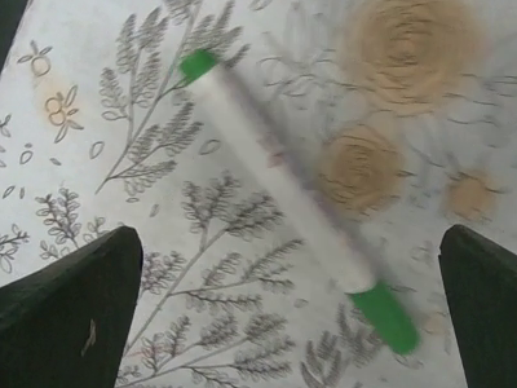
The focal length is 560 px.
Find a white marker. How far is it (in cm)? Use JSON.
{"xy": [220, 95], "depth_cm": 17.3}
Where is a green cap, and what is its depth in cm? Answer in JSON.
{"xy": [376, 301], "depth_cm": 19.4}
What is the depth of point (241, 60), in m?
0.173
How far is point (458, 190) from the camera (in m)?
0.185
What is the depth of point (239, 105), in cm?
17.5
